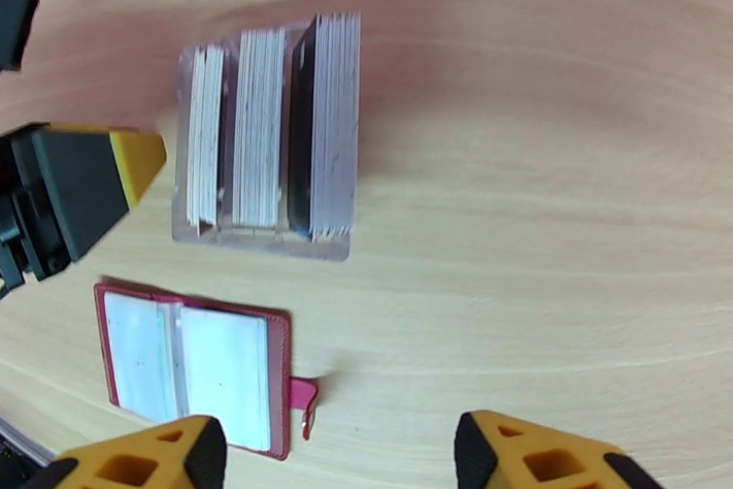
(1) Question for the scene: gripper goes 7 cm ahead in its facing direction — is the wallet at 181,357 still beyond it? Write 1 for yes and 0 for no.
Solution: 1
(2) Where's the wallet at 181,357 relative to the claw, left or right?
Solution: Left.
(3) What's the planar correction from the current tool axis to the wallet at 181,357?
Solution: Left 10.4 cm, then down 11.8 cm.
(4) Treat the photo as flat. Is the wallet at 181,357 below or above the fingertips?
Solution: Above.
